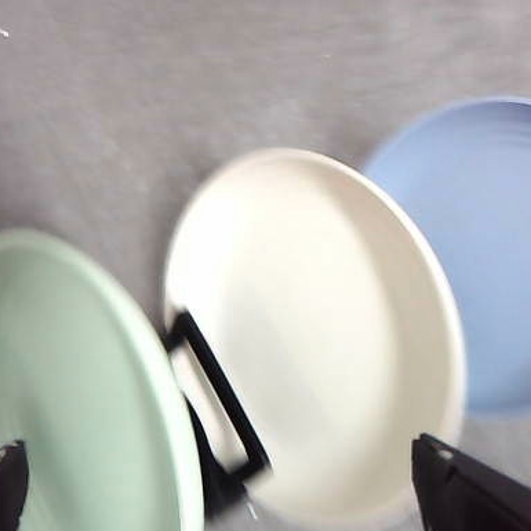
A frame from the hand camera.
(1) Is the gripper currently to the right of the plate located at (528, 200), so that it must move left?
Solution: Nope.
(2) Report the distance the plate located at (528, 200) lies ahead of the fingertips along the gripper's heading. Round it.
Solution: 29 cm.
